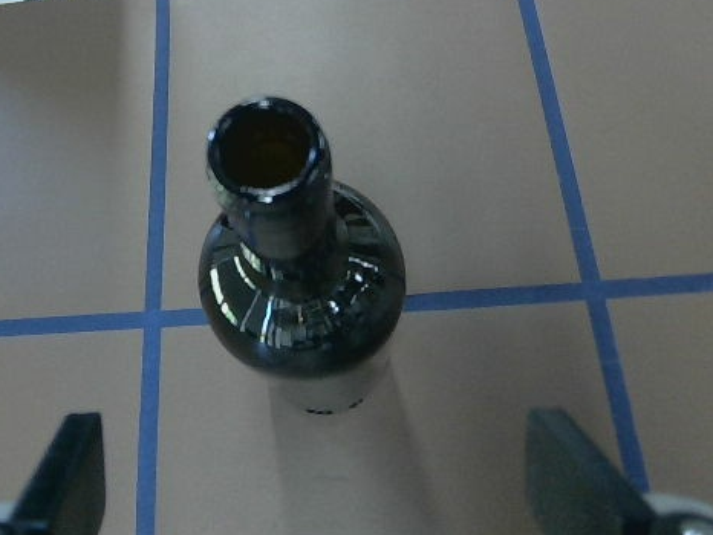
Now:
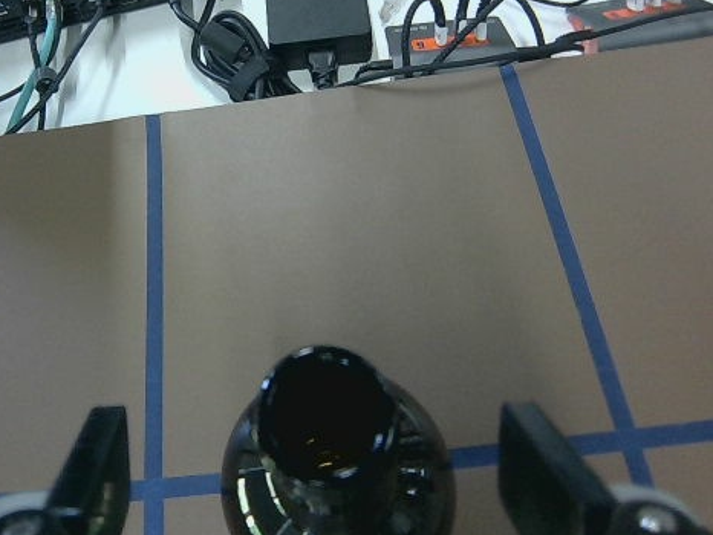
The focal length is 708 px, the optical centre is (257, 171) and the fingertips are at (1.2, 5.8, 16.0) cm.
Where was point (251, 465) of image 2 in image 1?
[222, 256]
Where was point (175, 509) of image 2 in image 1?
[171, 337]
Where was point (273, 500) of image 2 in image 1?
[243, 280]
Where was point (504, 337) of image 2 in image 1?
[483, 197]
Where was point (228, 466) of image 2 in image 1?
[204, 265]
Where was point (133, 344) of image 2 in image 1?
[138, 195]
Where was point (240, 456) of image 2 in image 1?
[214, 253]
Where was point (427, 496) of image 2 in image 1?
[377, 291]
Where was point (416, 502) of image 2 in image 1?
[367, 292]
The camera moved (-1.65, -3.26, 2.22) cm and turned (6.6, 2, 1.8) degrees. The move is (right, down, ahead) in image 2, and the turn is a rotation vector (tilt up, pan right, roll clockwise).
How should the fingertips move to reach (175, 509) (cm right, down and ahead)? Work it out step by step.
Match in image 1: (171, 337)
Lens distortion: small
Corrected for the turn = (171, 337) rotated by (-6.6, -2, -1.8) degrees = (149, 430)
Parallax in y = 430 - 509 = -79 px
Pixels from centre = 430 - 171 = 259 px
Depth = (focal length × move down - pixels from centre × move ahead) / parallax = (708 × (-3.26) - 259 × 2.22) / (-79) = (-2308.08 - 574.98) / (-79) = -2883.06 / (-79) = 36.5 cm
Right of the camera = (x - centre x) × depth / focal length = (175 - 257) × 36.5 / 708 = -4.2 cm
Down from the camera = (y - centre y) × depth / focal length = (509 - 171) × 36.5 / 708 = 17.4 cm
From the fingertips = (right, down, depth) - fingertips = (-4.2, 17.4, 36.5) - (1.2, 5.8, 16.0) = (-5.4, 11.6, 20.5) cm
Would closing now pinch that exact spot? no
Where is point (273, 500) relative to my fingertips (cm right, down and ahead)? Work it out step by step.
Match in image 1: (243, 280)
Lens distortion: small
Corrected for the turn = (243, 280) rotated by (-6.6, -2, -1.8) degrees = (222, 366)
Parallax in y = 366 - 500 = -134 px
Pixels from centre = 366 - 171 = 195 px
Depth = (focal length × move down - pixels from centre × move ahead) / parallax = (708 × (-3.26) - 195 × 2.22) / (-134) = (-2308.08 - 432.9) / (-134) = -2740.98 / (-134) = 20.5 cm
Right of the camera = (x - centre x) × depth / focal length = (273 - 257) × 20.5 / 708 = 0.5 cm
Down from the camera = (y - centre y) × depth / focal length = (500 - 171) × 20.5 / 708 = 9.5 cm
From the fingertips = (right, down, depth) - fingertips = (0.5, 9.5, 20.5) - (1.2, 5.8, 16.0) = (-0.7, 3.7, 4.5) cm
Would closing now pinch that exact spot? no
